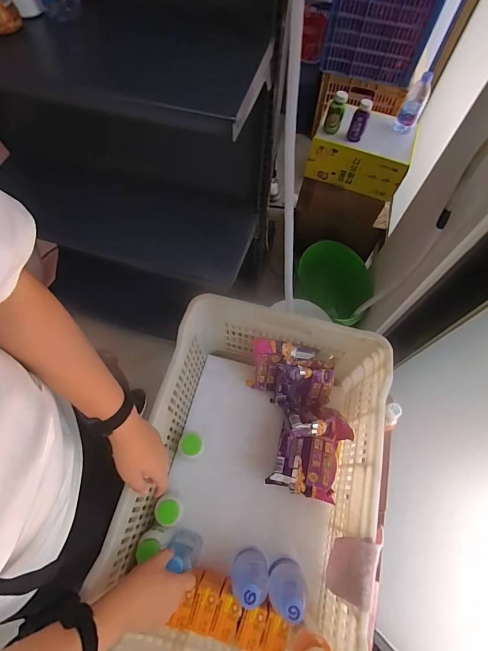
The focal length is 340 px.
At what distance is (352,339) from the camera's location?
27.48 inches

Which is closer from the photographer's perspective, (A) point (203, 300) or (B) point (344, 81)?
(A) point (203, 300)

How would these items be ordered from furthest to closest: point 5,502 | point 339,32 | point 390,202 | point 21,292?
point 339,32, point 390,202, point 21,292, point 5,502

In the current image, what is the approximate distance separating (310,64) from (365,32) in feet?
1.13

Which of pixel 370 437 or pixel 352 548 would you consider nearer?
pixel 352 548

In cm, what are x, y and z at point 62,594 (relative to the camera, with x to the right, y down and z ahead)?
(-25.6, 37.7, 50.1)

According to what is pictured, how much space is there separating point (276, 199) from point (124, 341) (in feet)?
3.42

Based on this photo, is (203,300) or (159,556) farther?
(203,300)

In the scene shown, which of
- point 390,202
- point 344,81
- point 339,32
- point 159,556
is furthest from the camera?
point 344,81

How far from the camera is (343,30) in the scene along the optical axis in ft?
5.25

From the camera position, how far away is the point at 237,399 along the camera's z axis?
0.89 meters

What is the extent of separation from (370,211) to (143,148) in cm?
88.6

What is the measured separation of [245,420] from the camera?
0.87m

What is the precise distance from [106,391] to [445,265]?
0.82 meters

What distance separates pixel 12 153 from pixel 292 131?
84.9cm

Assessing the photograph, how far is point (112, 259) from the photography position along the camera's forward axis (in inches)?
40.81

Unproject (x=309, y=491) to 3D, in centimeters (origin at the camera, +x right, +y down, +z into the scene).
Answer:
(13.7, 34.3, 72.8)

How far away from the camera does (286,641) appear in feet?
1.99

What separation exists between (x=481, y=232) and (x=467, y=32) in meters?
1.37

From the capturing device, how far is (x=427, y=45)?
60.05 inches

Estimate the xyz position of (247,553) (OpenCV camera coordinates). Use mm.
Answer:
(7, 452, 701)

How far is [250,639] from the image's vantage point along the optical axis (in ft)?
2.01

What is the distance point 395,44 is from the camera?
5.118 feet
